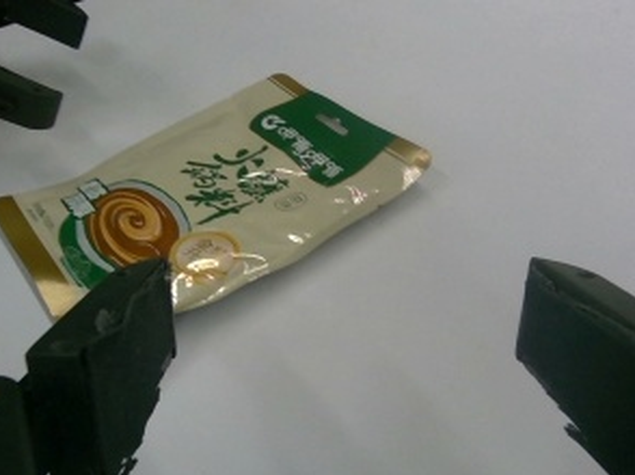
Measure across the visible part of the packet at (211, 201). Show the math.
Physical span ≈ 18.3 cm
Opposite edges: (35, 281), (378, 127)
Span in pixels = √((378 − 35)² + (281 − 127)²) = 376 px
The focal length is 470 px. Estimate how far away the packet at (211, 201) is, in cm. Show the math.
Distance = focal length × physical span ÷ span in pixels = 470 × 18.3 ÷ 376 = 22.9 cm
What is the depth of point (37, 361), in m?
0.063
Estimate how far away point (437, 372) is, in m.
0.186
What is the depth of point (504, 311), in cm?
20.1
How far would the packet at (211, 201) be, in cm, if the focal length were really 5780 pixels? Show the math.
Distance = focal length × physical span ÷ span in pixels = 5780 × 18.3 ÷ 376 = 281.3 cm
